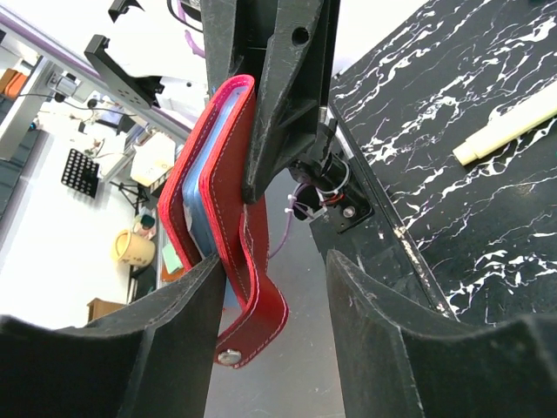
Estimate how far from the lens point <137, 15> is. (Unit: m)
0.380 meters
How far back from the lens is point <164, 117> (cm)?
75.5 centimeters
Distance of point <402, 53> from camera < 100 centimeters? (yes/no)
yes
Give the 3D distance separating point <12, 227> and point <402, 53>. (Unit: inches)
94.3 inches
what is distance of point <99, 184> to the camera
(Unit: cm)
278.3 centimeters
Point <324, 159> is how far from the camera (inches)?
19.7 inches
